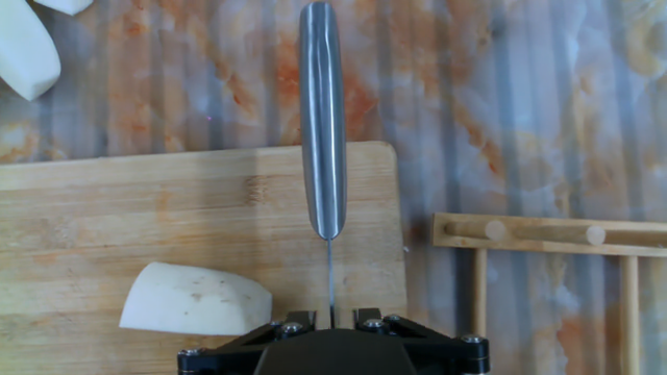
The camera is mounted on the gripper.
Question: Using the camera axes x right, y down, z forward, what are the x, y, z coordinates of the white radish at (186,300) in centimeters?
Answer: -8.7, 6.1, 26.9

